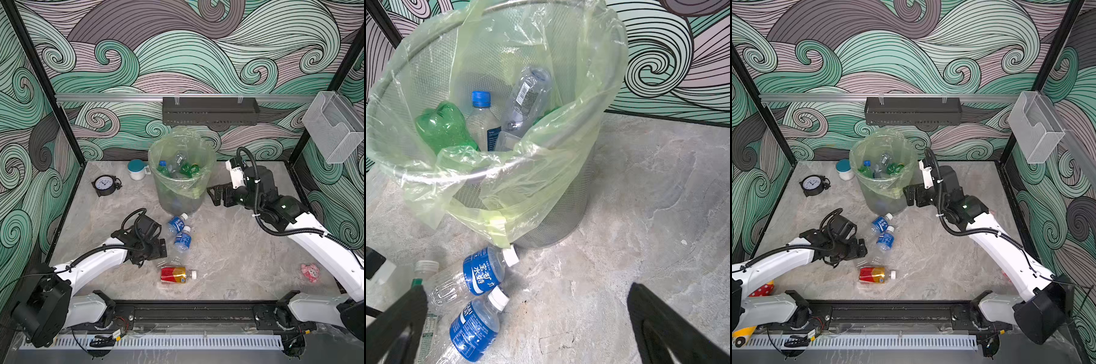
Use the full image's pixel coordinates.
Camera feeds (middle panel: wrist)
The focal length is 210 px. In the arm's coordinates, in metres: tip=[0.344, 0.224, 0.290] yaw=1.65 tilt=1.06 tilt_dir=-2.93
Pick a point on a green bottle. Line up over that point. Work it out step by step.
Green bottle: pixel (444, 126)
Where the gripper would land: (563, 315)
Error right in the image ≈ -0.120 m
Error up in the image ≈ 0.194 m
Image right, in the arm's axes = (cos(yaw), sin(yaw)) = (cos(1.65), sin(1.65)) = (-0.079, 0.997)
Image up, in the arm's axes = (-sin(yaw), cos(yaw)) = (-0.997, -0.079)
Move = error right * image right + error up * image up = -0.120 * (-0.079, 0.997) + 0.194 * (-0.997, -0.079) = (-0.184, -0.135) m
Goal = tip + move = (0.344, 0.224) + (-0.184, -0.135) = (0.160, 0.089) m
Distance to move = sqrt((-0.184)^2 + (-0.135)^2) = 0.228 m
Lined up to begin with (within 0.02 m)? 0.228 >= 0.02, so no
